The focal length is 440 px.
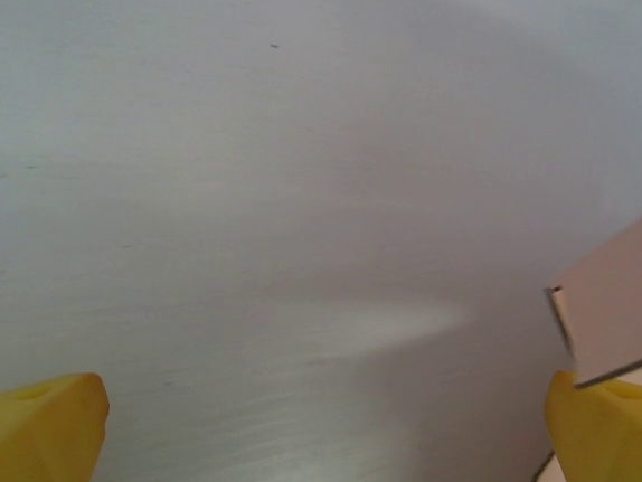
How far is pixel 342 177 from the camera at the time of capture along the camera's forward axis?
166mm

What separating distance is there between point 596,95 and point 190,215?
311mm

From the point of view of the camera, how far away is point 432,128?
0.202m

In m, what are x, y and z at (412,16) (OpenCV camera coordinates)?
(0.045, -0.112, 0.216)

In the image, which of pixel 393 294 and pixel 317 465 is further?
pixel 393 294

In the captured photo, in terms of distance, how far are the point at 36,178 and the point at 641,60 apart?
46.4 centimetres

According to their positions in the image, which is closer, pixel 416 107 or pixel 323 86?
pixel 323 86

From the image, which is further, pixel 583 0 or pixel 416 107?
pixel 583 0

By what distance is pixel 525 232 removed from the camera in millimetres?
221

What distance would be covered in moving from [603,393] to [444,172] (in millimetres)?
131

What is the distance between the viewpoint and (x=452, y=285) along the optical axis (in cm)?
18.3

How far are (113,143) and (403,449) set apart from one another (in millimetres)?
134

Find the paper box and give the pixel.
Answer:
(620, 311)

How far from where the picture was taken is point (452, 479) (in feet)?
0.519

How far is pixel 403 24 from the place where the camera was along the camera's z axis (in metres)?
0.211

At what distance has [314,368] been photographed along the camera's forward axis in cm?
14.0

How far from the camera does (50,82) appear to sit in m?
0.118

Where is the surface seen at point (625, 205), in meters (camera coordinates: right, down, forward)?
(0.201, -0.024, 0.292)
